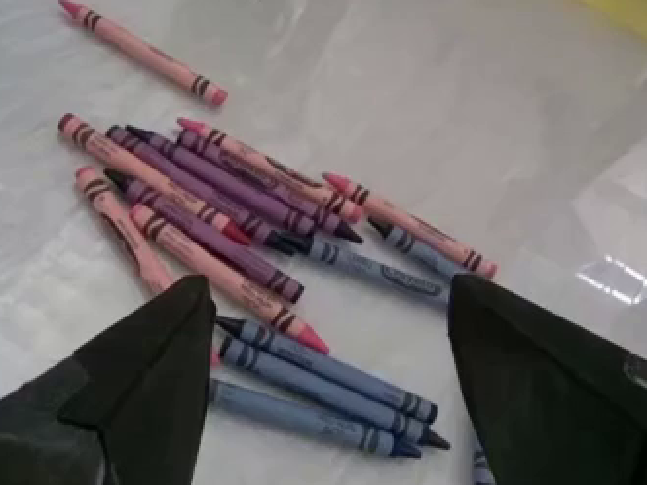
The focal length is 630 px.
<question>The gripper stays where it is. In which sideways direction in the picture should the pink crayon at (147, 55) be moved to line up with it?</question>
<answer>right</answer>
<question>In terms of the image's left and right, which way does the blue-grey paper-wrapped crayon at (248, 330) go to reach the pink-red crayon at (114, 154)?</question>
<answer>left</answer>
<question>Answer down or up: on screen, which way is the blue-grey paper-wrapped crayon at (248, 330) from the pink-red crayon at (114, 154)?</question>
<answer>down</answer>
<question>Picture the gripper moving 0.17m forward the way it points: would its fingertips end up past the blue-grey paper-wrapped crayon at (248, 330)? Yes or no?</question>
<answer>yes</answer>
